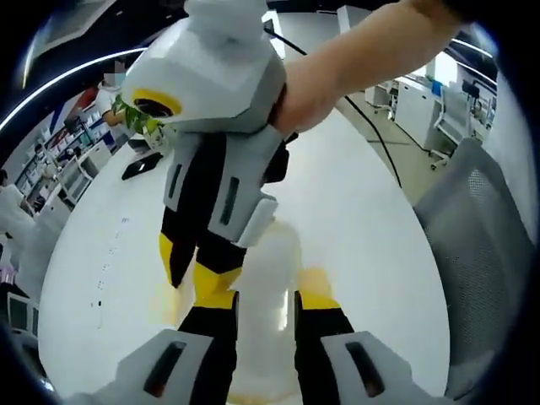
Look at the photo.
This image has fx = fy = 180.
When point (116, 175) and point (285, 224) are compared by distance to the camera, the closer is point (285, 224).
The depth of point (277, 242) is 245 mm.
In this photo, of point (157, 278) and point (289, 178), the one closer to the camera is point (157, 278).
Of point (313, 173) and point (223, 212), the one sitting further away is point (313, 173).
